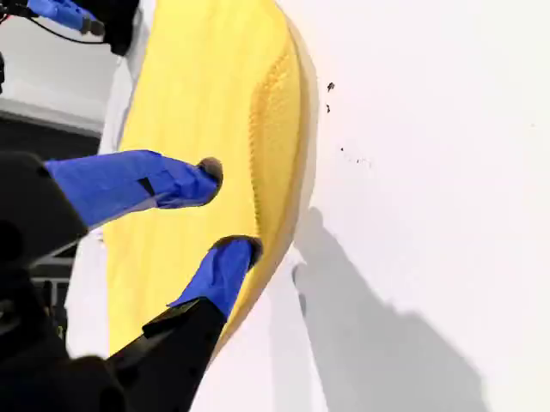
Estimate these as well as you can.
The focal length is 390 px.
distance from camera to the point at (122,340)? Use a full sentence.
The point at (122,340) lies at roughly 0.339 metres from the camera.
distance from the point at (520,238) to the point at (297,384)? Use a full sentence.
The Euclidean distance from the point at (520,238) to the point at (297,384) measures 0.093 metres.
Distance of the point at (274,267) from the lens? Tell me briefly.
The depth of the point at (274,267) is 0.166 metres.
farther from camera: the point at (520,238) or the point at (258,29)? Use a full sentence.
Between the point at (520,238) and the point at (258,29), the one lying at greater depth is the point at (258,29).
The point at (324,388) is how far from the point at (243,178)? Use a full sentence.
The point at (243,178) and the point at (324,388) are 0.104 metres apart.
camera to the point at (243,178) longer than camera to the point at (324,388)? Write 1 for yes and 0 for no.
1
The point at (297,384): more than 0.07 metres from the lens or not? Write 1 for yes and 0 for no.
1
